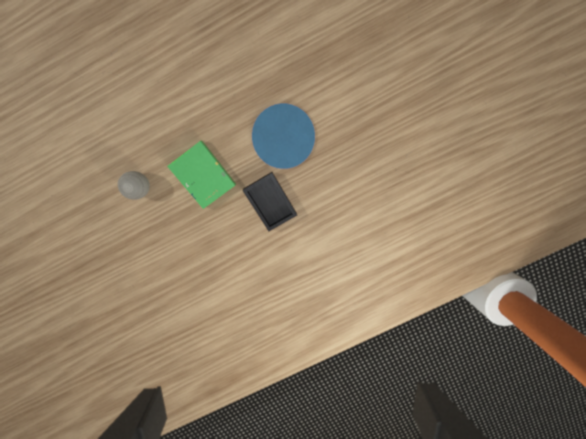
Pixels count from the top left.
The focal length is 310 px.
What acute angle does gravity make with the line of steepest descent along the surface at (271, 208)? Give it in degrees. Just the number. 90
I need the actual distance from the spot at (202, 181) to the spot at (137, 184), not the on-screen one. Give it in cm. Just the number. 8.4
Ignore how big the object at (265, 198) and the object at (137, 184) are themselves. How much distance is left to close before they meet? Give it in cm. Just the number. 12.9
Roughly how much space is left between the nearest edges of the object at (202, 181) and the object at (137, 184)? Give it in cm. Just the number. 3.2
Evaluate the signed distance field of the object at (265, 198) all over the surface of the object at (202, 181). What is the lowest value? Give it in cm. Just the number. 1.2
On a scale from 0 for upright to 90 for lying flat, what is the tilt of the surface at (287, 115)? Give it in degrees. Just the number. 90
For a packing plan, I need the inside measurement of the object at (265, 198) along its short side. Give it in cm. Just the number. 4.0
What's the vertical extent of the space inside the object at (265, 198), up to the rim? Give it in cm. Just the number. 1.2
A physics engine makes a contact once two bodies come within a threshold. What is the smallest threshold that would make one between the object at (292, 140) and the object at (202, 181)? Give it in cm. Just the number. 5.1
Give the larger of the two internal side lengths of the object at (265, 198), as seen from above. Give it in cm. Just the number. 6.3
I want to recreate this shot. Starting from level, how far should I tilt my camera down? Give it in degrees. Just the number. 73
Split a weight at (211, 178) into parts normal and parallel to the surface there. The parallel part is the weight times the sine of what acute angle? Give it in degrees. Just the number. 0
